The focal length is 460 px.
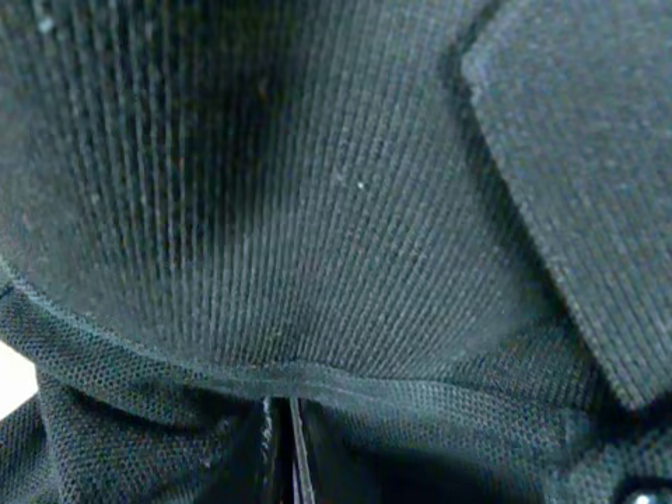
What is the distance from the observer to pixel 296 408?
0.274ft

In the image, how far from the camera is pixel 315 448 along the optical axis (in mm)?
68

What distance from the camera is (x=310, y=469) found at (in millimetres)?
63

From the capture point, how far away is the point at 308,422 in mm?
78
